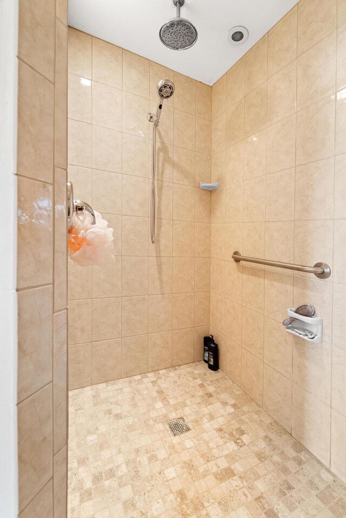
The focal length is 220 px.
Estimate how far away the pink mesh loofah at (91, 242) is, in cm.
57.6
